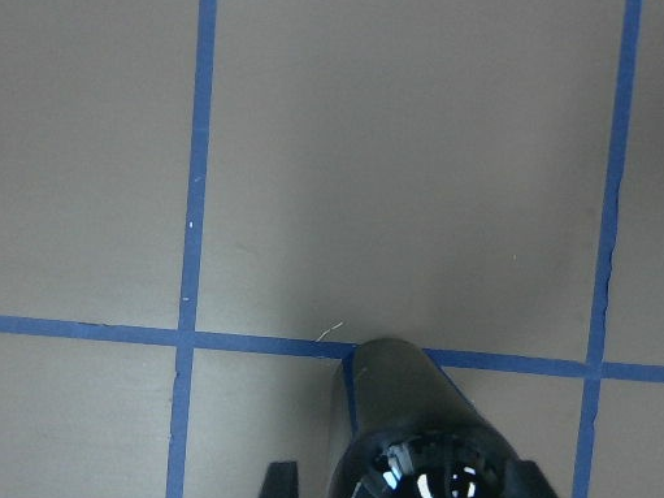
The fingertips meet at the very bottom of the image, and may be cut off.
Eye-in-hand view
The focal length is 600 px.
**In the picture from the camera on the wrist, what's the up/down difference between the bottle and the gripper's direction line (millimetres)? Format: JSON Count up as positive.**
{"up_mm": -9}

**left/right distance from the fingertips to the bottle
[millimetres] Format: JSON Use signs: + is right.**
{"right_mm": 6}

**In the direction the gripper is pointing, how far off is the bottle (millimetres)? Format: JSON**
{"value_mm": 16}

